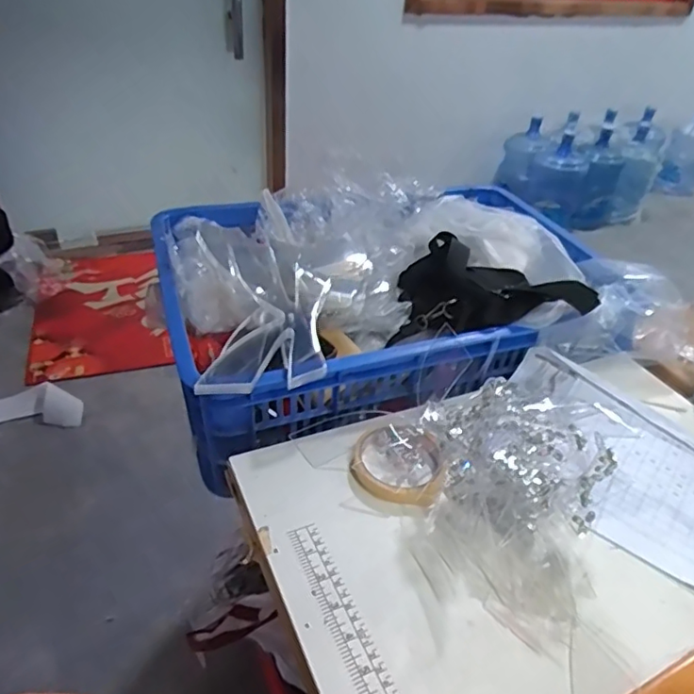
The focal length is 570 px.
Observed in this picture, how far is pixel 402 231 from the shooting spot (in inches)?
31.77

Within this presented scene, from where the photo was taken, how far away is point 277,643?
76.9 cm

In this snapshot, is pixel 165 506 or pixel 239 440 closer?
pixel 239 440

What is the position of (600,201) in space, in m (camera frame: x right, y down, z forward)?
(1.085, -0.624, 2.434)

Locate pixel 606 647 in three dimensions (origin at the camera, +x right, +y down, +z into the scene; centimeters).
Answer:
(19.2, 22.2, 42.0)

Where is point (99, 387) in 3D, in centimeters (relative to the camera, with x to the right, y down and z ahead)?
(-70.4, 11.4, 161.6)

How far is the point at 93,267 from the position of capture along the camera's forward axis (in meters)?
2.10

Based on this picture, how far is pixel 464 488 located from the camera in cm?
48.5

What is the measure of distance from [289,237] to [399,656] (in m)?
0.51

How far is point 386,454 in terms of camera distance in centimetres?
56.4

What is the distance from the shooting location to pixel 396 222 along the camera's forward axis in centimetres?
78.1

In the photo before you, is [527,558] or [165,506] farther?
[165,506]

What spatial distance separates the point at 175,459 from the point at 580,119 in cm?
220.9

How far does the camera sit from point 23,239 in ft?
6.34

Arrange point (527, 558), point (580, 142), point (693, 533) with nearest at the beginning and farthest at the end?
point (527, 558) → point (693, 533) → point (580, 142)

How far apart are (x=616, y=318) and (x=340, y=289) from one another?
0.33 meters

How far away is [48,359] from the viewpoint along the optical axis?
5.480 ft

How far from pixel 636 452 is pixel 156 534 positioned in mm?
1104

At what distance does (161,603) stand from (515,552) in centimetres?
94.3

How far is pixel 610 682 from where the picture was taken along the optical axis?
40.0cm

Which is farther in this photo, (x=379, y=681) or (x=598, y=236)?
(x=598, y=236)

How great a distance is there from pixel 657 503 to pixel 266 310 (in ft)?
1.46

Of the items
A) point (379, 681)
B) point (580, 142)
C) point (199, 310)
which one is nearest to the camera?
point (379, 681)
